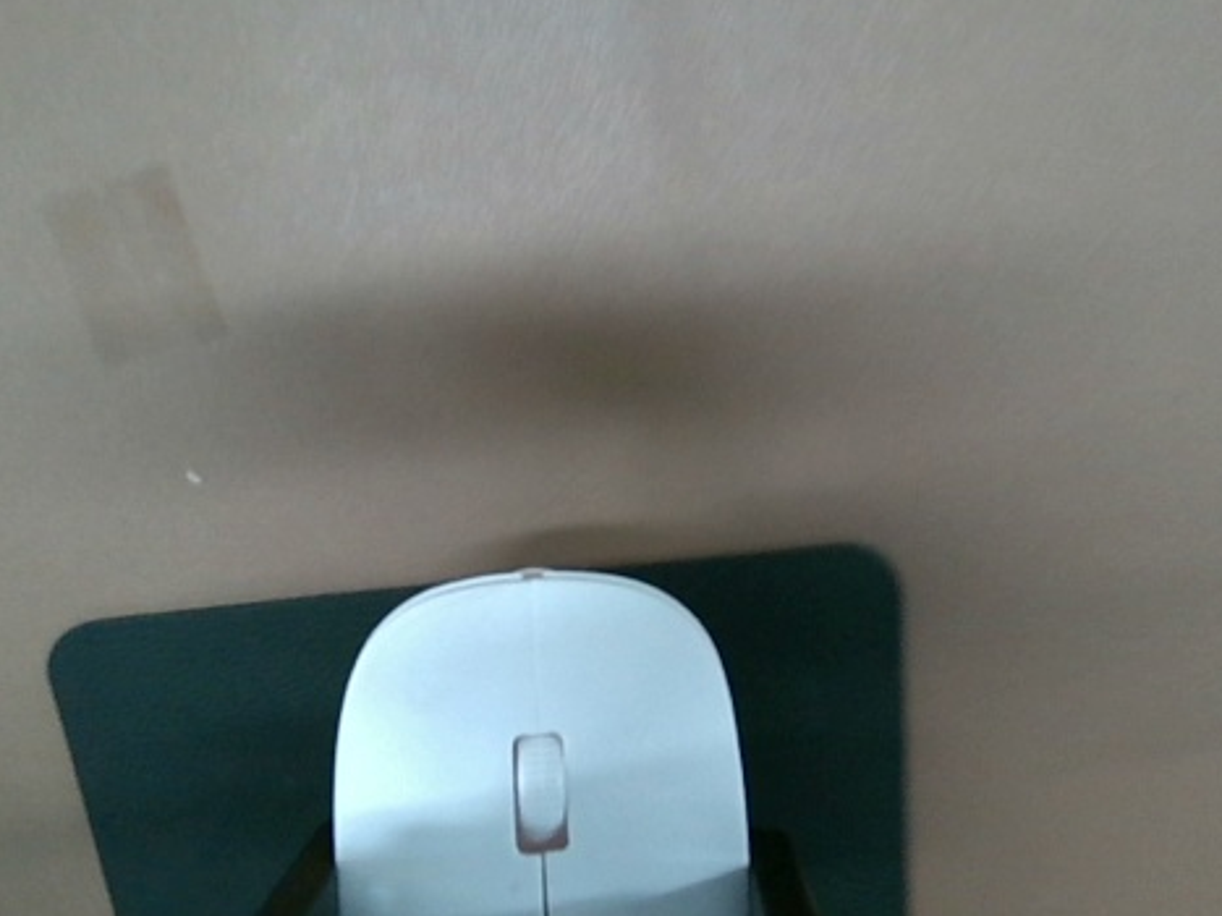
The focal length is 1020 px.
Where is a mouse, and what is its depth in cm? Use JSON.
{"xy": [540, 789], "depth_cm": 13.6}
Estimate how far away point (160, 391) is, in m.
0.18
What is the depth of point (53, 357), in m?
0.18
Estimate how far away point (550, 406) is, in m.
0.18
